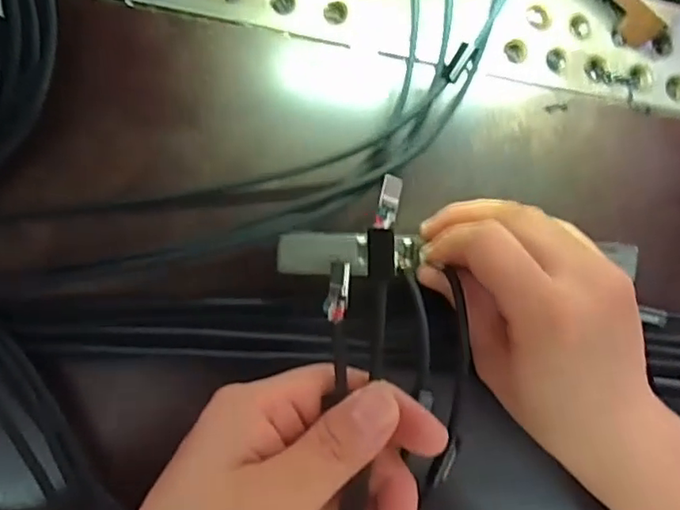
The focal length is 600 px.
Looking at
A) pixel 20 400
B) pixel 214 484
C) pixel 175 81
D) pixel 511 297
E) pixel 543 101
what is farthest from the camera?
pixel 543 101

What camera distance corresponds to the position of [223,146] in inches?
11.22

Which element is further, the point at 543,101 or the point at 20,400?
the point at 543,101

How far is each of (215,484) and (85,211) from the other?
148 mm

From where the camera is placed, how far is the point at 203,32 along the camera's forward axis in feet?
0.931

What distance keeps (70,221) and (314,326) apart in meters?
0.119

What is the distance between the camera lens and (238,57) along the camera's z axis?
288 millimetres

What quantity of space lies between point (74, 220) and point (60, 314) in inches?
1.65

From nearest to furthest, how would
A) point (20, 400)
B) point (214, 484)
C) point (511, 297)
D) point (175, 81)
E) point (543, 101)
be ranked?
point (214, 484) < point (511, 297) < point (20, 400) < point (175, 81) < point (543, 101)

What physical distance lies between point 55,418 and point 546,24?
0.306 m

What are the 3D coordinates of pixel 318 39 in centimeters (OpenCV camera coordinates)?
(-1.0, -10.5, 29.6)

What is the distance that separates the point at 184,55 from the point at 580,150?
20.6cm

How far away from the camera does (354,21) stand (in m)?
0.298

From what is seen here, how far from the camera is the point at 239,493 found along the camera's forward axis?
0.178 metres

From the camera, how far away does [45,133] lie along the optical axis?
0.263 metres

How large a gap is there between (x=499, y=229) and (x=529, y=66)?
12.8 cm

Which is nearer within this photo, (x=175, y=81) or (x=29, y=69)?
(x=29, y=69)

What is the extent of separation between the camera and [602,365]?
22.7 centimetres

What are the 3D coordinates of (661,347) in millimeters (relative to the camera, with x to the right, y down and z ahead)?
(170, 49, 315)

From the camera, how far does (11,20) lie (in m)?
0.243

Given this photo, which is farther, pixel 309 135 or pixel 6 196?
pixel 309 135

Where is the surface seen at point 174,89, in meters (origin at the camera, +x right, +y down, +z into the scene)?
(-0.077, -0.077, 0.282)

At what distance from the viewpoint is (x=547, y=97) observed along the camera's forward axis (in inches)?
12.34
